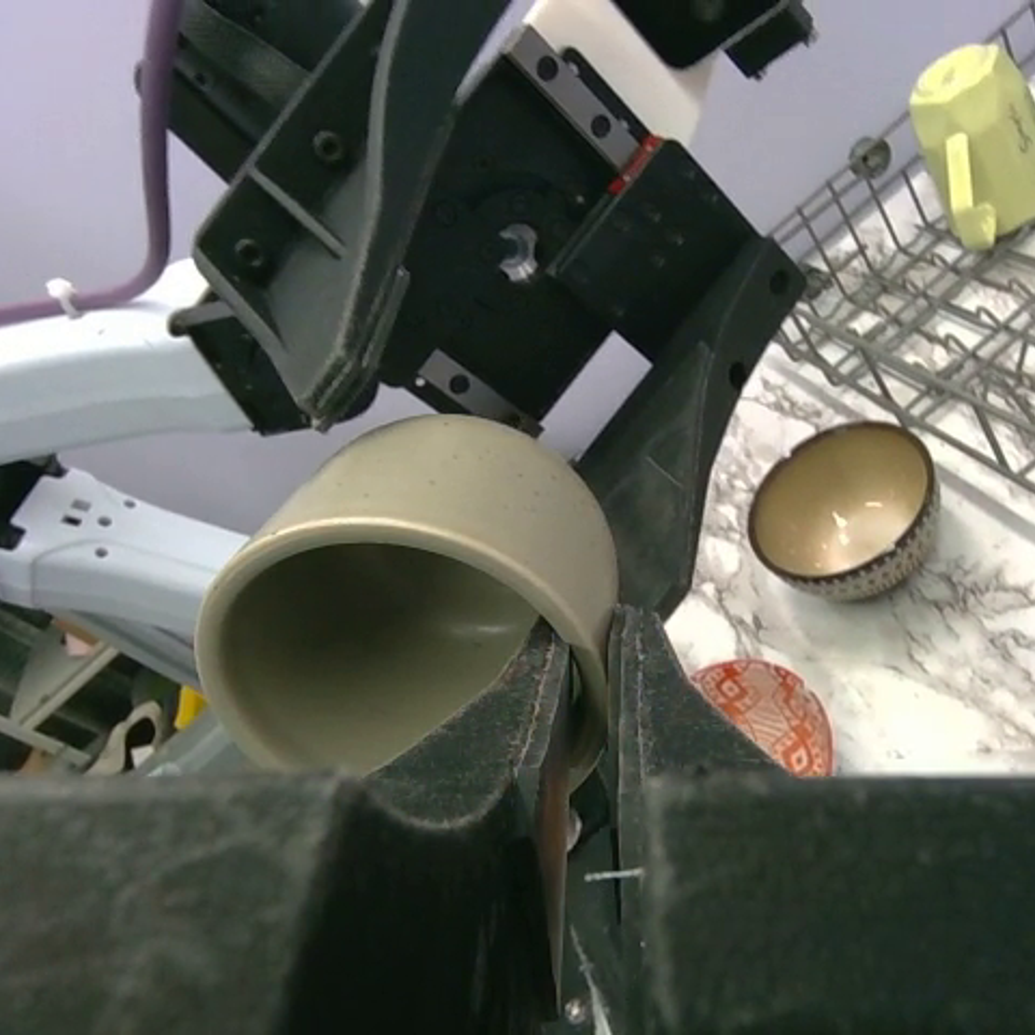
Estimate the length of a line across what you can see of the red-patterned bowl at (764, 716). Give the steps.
True size ≈ 7.8 cm
Edges: (723, 662), (836, 761)
Size in pixels = √((836 − 723)² + (761 − 662)²) = 150 px
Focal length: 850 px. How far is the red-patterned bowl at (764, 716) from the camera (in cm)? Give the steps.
Depth = focal length × true size / size in pixels = 850 × 7.8 / 150 = 44.2 cm
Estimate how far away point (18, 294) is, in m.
0.595
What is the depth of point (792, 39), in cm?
22.7
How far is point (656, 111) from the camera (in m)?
0.234
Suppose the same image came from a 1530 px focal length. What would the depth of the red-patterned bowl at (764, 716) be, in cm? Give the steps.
Depth = focal length × true size / size in pixels = 1530 × 7.8 / 150 = 79.6 cm
